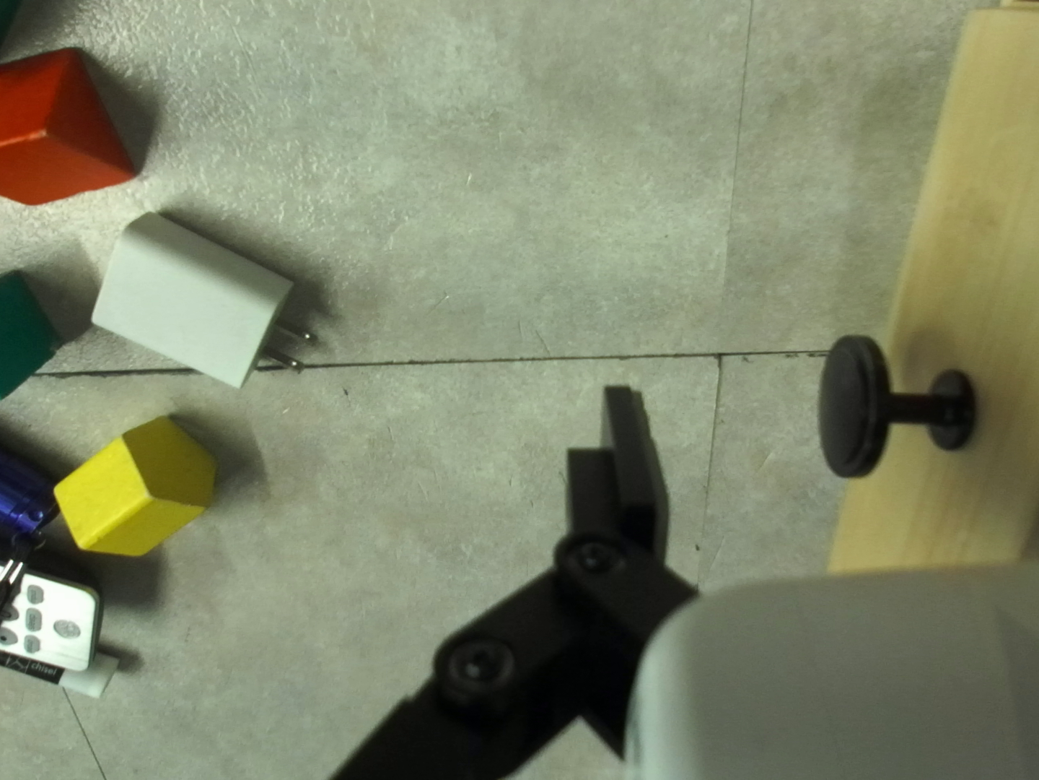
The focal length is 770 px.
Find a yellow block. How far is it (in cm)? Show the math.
Pixel: (137, 491)
Opposite edges: (105, 447), (169, 535)
Size in the image = √((169 - 105)² + (535 - 447)²) = 109 px
True size ≈ 4.1 cm
Depth = focal length · true size / size in the image = 770 · 4.1 / 109 = 29.0 cm
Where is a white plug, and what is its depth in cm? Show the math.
Pixel: (190, 299)
Opposite edges: (182, 363), (233, 252)
Size in the image = √((233 - 182)² + (363 - 252)²) = 122 px
True size ≈ 4.2 cm
Depth = focal length · true size / size in the image = 770 · 4.2 / 122 = 26.5 cm
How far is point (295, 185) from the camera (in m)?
0.261
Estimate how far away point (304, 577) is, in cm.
34.4
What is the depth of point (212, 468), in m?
0.307
